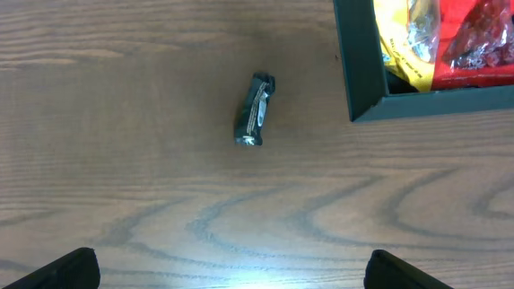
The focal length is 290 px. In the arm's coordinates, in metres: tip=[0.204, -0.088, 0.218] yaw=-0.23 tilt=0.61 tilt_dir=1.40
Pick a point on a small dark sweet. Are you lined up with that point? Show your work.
Small dark sweet: at (251, 118)
Where the gripper would land if lowered vertically: (236, 225)
Error right in the image ~ 0.016 m
Error up in the image ~ 0.114 m
Image right, in the arm's axes = (cos(yaw), sin(yaw)) = (cos(-0.23), sin(-0.23)) = (0.974, -0.228)
Image up, in the arm's axes = (-sin(yaw), cos(yaw)) = (0.228, 0.974)
Move = error right * image right + error up * image up = 0.016 * (0.974, -0.228) + 0.114 * (0.228, 0.974) = (0.042, 0.107) m
Target = tip + move = (0.204, -0.088) + (0.042, 0.107) = (0.246, 0.019) m
Length of the move = sqrt(0.042**2 + 0.107**2) = 0.115 m
Lined up (within 0.02 m)? 0.115 >= 0.02, so no
